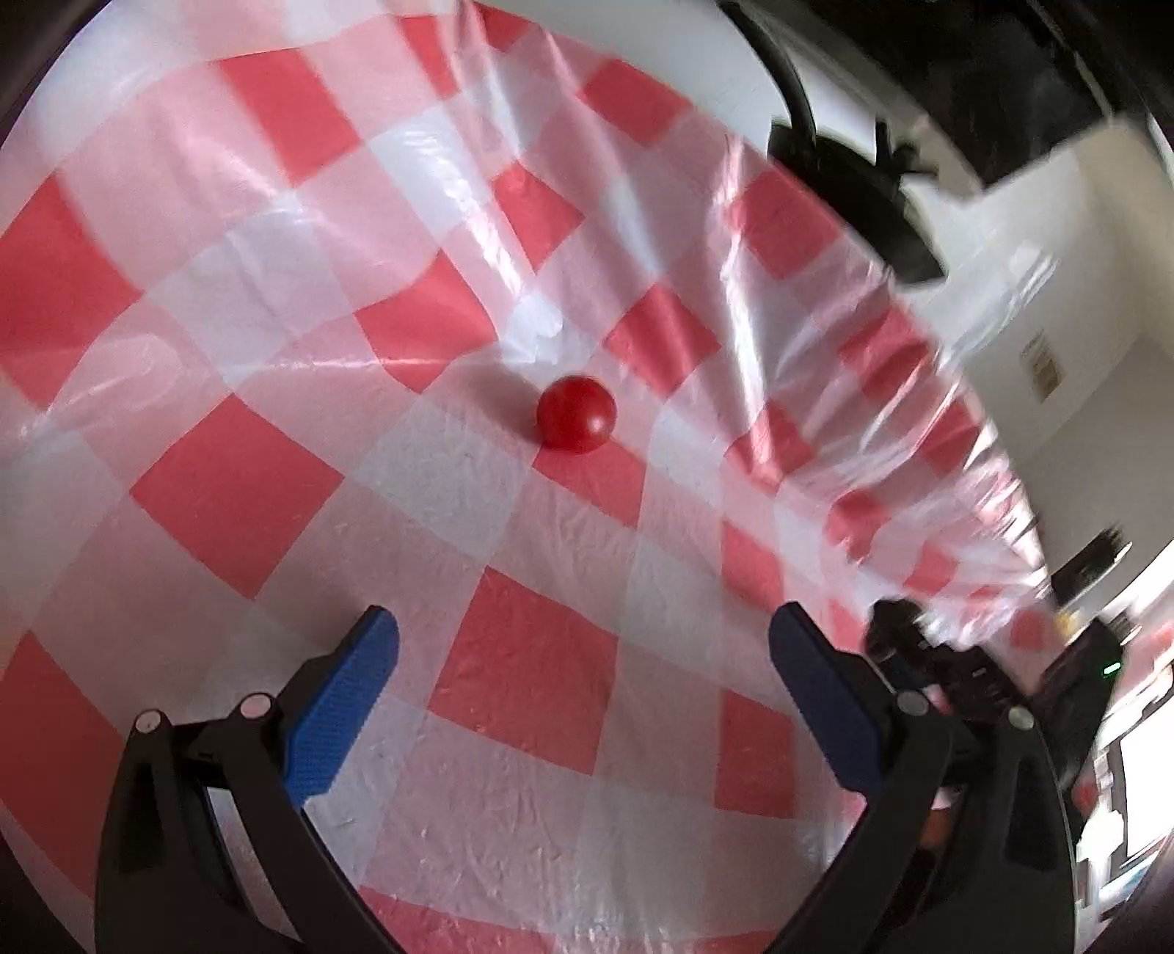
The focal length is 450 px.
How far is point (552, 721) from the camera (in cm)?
12.6
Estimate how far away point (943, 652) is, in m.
0.145
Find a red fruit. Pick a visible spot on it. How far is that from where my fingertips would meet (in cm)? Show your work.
Where the fingertips would meet: at (584, 599), depth ≈ 13.1 cm
Red fruit: at (577, 409), depth ≈ 19.5 cm
Ahead = object depth - fingertip depth = 19.5 - 13.1 = 6.4 cm
Right of the fingertips ≈ -0.3 cm
Down from the fingertips ≈ -6.7 cm
Straight-line distance = sqrt(ahead^2 + right^2 + down^2) = sqrt(6.4^2 + (-0.3)^2 + (-6.7)^2) = 9.3 cm
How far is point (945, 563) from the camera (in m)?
0.322
